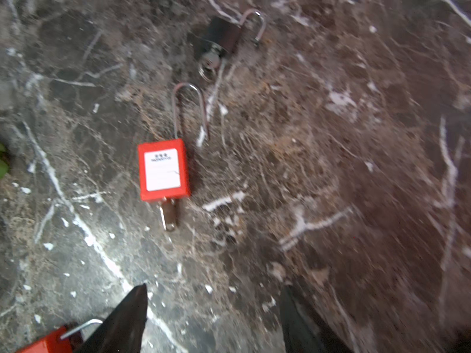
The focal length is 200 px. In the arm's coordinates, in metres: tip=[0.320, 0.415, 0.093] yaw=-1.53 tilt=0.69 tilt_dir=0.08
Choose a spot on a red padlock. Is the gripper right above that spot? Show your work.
Red padlock: at (164, 169)
Where the gripper would land: (212, 265)
Error right in the image ≈ -0.039 m
Error up in the image ≈ 0.074 m
Image right, in the arm's axes = (cos(yaw), sin(yaw)) = (cos(-1.53), sin(-1.53)) = (0.041, -0.999)
Image up, in the arm's axes = (-sin(yaw), cos(yaw)) = (0.999, 0.041)
Move = error right · image right + error up · image up = -0.039 · (0.041, -0.999) + 0.074 · (0.999, 0.041) = (0.072, 0.042) m
Goal = tip + move = (0.320, 0.415) + (0.072, 0.042) = (0.392, 0.457) m
Distance to move = √(0.072² + 0.042²) = 0.083 m
Lined up (within 0.02 m)? 0.083 ≥ 0.02, so no
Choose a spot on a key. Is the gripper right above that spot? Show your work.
Key: at (170, 215)
Where the gripper would land: (212, 265)
Error right in the image ≈ -0.036 m
Error up in the image ≈ 0.040 m
Image right, in the arm's axes = (cos(yaw), sin(yaw)) = (cos(-1.53), sin(-1.53)) = (0.041, -0.999)
Image up, in the arm's axes = (-sin(yaw), cos(yaw)) = (0.999, 0.041)
Move = error right · image right + error up · image up = -0.036 · (0.041, -0.999) + 0.040 · (0.999, 0.041) = (0.038, 0.038) m
Goal = tip + move = (0.320, 0.415) + (0.038, 0.038) = (0.358, 0.453) m
Distance to move = √(0.038² + 0.038²) = 0.054 m
Lined up (within 0.02 m)? 0.054 ≥ 0.02, so no
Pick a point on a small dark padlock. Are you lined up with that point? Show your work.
Small dark padlock: at (220, 33)
Where the gripper would land: (212, 265)
Error right in the image ≈ 0.009 m
Error up in the image ≈ 0.201 m
Image right, in the arm's axes = (cos(yaw), sin(yaw)) = (cos(-1.53), sin(-1.53)) = (0.041, -0.999)
Image up, in the arm's axes = (-sin(yaw), cos(yaw)) = (0.999, 0.041)
Move = error right · image right + error up · image up = 0.009 · (0.041, -0.999) + 0.201 · (0.999, 0.041) = (0.201, -0.001) m
Goal = tip + move = (0.320, 0.415) + (0.201, -0.001) = (0.521, 0.414) m
Distance to move = √(0.201² + (-0.001)²) = 0.201 m
Lined up (within 0.02 m)? 0.201 ≥ 0.02, so no
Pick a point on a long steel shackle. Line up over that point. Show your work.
Long steel shackle: at (175, 112)
Where the gripper would land: (212, 265)
Error right in the image ≈ -0.035 m
Error up in the image ≈ 0.133 m
Image right, in the arm's axes = (cos(yaw), sin(yaw)) = (cos(-1.53), sin(-1.53)) = (0.041, -0.999)
Image up, in the arm's axes = (-sin(yaw), cos(yaw)) = (0.999, 0.041)
Move = error right · image right + error up · image up = -0.035 · (0.041, -0.999) + 0.133 · (0.999, 0.041) = (0.131, 0.040) m
Goal = tip + move = (0.320, 0.415) + (0.131, 0.040) = (0.451, 0.455) m
Distance to move = √(0.131² + 0.040²) = 0.137 m
Already lined up (within 0.02 m)? 0.137 ≥ 0.02, so no
